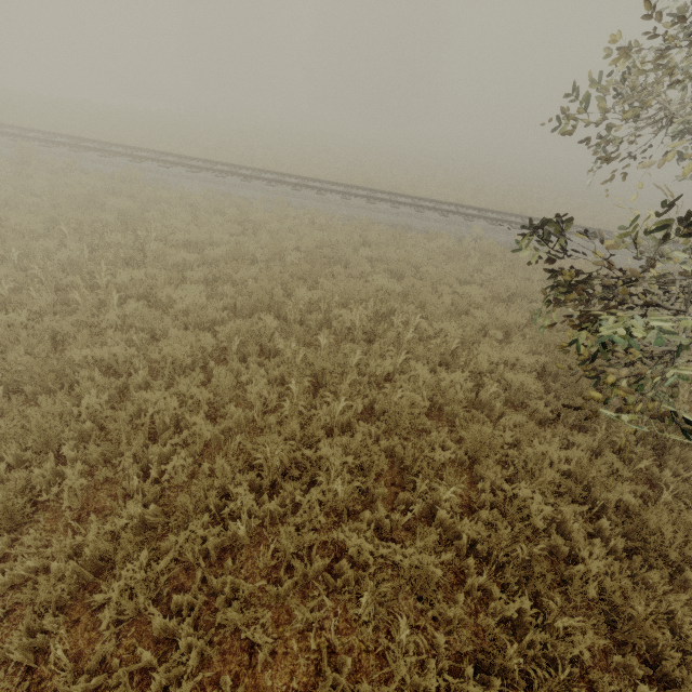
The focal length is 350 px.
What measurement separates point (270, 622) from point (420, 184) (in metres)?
21.9

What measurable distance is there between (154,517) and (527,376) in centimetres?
672

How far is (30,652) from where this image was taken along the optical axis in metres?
3.04

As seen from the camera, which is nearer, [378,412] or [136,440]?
[136,440]

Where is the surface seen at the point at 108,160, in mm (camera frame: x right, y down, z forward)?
(-9769, -7633, 14242)

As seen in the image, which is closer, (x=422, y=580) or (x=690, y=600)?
(x=422, y=580)

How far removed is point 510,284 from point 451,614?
31.0ft

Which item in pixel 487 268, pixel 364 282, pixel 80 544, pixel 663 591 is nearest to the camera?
pixel 80 544

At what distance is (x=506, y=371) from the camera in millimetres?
6941

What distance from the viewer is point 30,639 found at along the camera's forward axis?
294 cm

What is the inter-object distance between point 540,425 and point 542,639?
3720mm

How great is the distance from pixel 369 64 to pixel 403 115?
8221 millimetres

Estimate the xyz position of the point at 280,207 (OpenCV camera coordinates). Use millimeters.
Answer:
(-2415, -5129, 12773)

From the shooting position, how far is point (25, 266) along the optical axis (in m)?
7.70

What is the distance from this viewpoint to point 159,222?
402 inches

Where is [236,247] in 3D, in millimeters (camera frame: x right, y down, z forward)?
(-2892, -2607, 9117)

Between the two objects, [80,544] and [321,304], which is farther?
[321,304]

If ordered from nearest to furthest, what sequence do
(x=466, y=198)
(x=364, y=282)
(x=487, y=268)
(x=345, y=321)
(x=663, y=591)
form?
(x=663, y=591) → (x=345, y=321) → (x=364, y=282) → (x=487, y=268) → (x=466, y=198)

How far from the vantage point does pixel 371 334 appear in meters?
7.44

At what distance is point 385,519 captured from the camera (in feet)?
13.9
